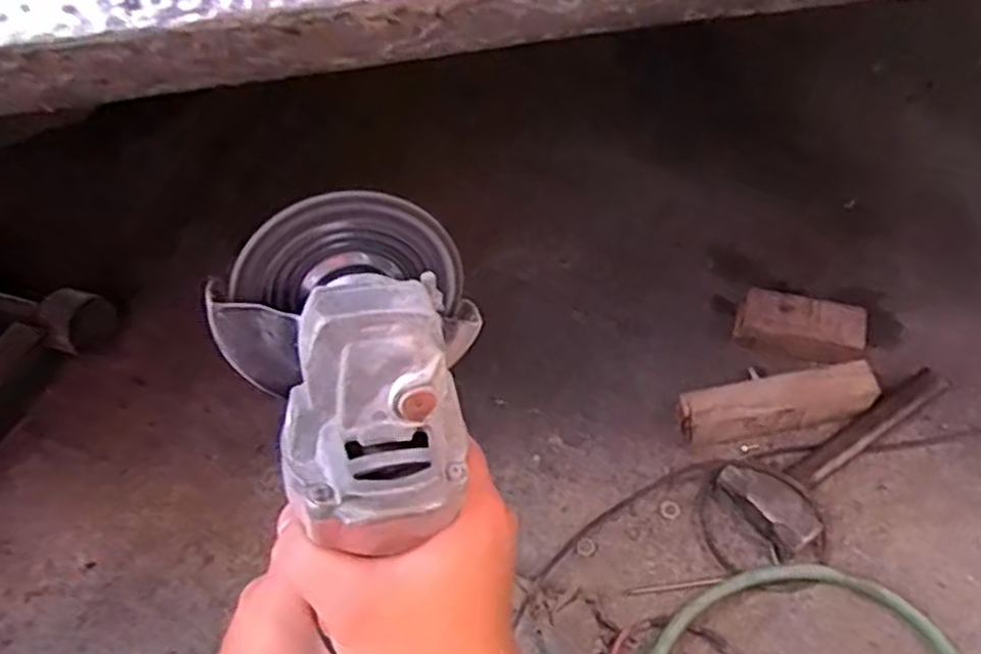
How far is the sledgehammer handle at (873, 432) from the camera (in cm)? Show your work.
Edges: (797, 481), (937, 374)
Actual size: about 21.0 cm
Apparent size = sqrt((937 - 797)^2 + (481 - 374)^2) = 176 px
Focal length: about 760 px
Depth = focal length * actual size / apparent size = 760 * 21.0 / 176 = 90.7 cm
